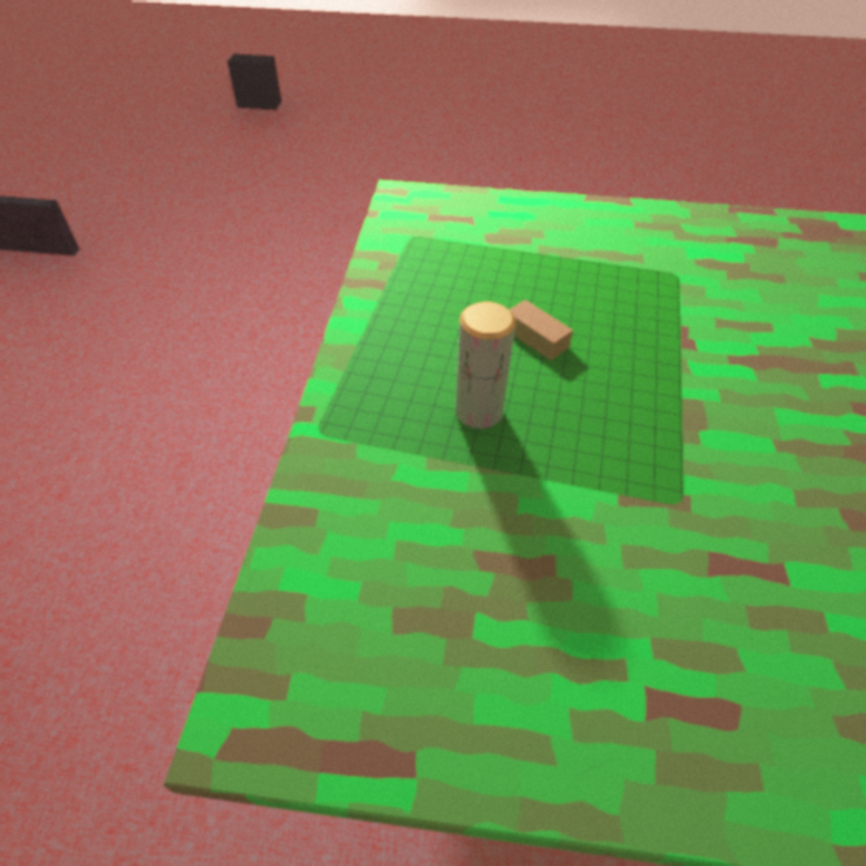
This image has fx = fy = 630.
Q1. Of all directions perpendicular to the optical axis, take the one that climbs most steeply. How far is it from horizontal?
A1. Around 41°

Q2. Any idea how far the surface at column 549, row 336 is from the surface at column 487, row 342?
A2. Around 18.0 cm

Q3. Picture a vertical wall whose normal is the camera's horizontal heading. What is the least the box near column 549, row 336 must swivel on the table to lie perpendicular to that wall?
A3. Around 42°

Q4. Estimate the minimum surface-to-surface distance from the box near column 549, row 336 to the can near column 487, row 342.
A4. Around 9.7 cm

